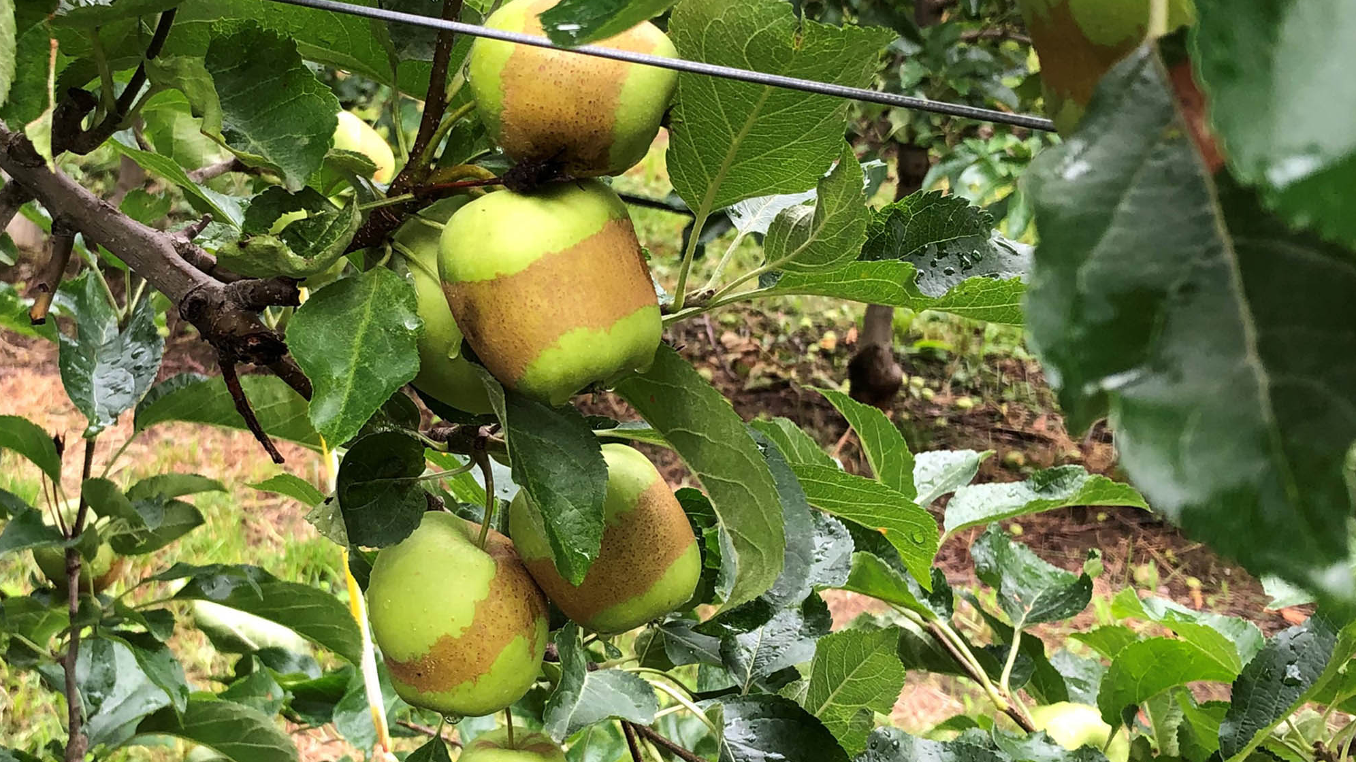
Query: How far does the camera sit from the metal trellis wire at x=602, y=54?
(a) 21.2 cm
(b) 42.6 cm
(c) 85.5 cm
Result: (b)
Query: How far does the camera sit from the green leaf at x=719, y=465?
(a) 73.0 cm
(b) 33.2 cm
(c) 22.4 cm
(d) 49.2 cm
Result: (d)
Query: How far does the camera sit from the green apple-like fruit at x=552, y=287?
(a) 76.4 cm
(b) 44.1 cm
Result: (b)
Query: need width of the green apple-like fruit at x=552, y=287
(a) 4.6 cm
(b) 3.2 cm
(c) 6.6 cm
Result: (c)
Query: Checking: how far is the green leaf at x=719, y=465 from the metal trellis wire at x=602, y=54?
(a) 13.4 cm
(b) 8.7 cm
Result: (a)
